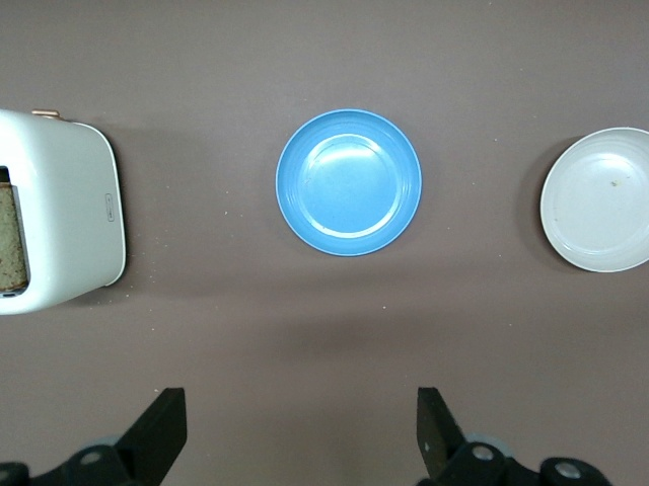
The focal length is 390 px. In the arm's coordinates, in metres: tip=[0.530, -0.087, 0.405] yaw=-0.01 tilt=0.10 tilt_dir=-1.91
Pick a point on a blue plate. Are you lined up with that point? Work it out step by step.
Blue plate: at (348, 182)
Spot straight below the gripper: (329, 238)
Gap right in the image ≈ 0.026 m
Gap up in the image ≈ 0.078 m
Image right, in the arm's axes = (cos(yaw), sin(yaw)) = (cos(-0.01), sin(-0.01)) = (1.000, -0.010)
Image up, in the arm's axes = (-sin(yaw), cos(yaw)) = (0.010, 1.000)
Move = gap right * image right + gap up * image up = 0.026 * (1.000, -0.010) + 0.078 * (0.010, 1.000) = (0.027, 0.078) m
New position = tip + move = (0.530, -0.087) + (0.027, 0.078) = (0.557, -0.009) m
Distance to move = sqrt(0.027^2 + 0.078^2) = 0.083 m
Lined up (within 0.02 m)? 0.083 >= 0.02, so no
